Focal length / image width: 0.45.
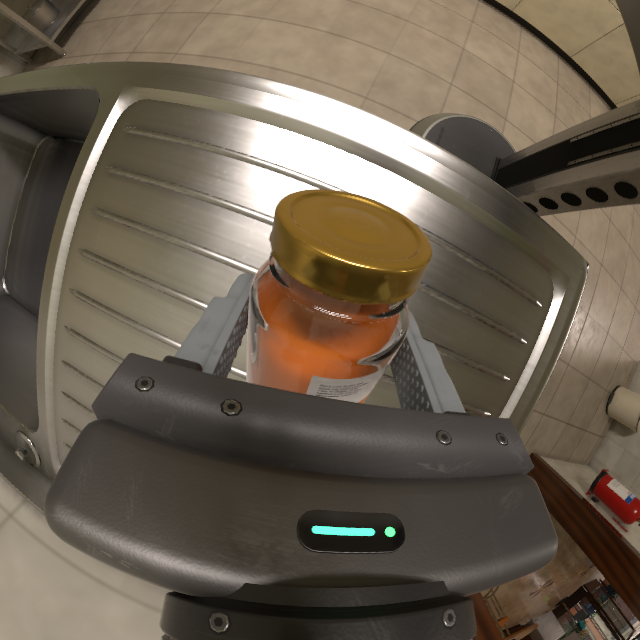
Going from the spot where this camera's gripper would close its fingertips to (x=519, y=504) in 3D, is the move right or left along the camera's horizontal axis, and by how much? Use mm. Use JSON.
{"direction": "right", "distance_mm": 44}

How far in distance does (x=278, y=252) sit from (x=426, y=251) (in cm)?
5.1

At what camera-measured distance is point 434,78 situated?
965 millimetres

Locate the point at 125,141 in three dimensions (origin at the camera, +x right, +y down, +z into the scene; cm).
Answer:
(-19.6, -18.0, 20.8)

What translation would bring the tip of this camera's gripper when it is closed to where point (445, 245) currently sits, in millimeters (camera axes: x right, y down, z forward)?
(110, -60, 85)

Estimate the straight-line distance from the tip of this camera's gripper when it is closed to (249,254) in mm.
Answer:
115

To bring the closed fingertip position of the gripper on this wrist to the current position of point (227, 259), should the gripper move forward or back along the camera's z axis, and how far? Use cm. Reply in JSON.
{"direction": "forward", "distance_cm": 8.1}

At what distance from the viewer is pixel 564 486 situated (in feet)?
3.300

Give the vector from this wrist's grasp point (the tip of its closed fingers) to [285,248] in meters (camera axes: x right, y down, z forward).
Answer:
(-0.013, -0.015, -0.064)

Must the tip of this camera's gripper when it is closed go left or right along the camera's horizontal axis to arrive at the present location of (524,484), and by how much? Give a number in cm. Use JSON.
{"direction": "right", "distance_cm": 4.9}

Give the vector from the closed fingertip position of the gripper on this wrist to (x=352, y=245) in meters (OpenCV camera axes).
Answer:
(0.008, -0.016, -0.064)

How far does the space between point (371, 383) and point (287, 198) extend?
0.274ft

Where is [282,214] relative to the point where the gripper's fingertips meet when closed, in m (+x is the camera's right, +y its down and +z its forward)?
(-0.015, -0.028, -0.062)

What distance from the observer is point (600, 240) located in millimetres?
1131

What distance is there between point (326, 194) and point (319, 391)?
0.081 metres

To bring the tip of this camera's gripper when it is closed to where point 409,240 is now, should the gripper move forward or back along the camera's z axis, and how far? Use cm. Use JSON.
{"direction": "back", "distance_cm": 5.1}

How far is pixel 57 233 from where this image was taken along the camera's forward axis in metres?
0.214

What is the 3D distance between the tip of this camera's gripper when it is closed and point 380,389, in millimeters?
143

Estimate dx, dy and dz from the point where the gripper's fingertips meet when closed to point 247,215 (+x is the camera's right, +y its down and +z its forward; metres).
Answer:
(-0.063, -0.081, 0.076)

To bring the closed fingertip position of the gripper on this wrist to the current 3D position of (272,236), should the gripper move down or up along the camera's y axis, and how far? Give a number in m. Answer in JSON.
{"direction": "up", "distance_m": 0.022}
